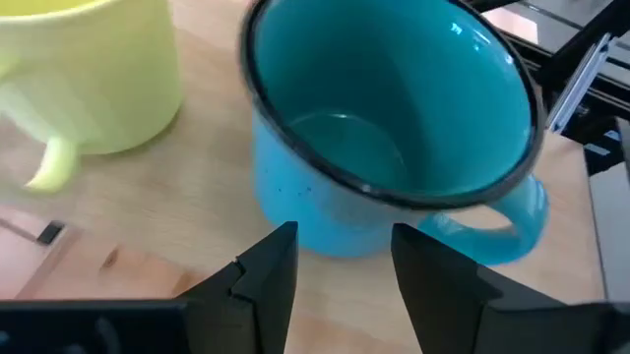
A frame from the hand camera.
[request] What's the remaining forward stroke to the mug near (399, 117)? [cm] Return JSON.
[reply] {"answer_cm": 8.1}
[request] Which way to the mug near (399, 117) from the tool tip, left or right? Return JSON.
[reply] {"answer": "right"}
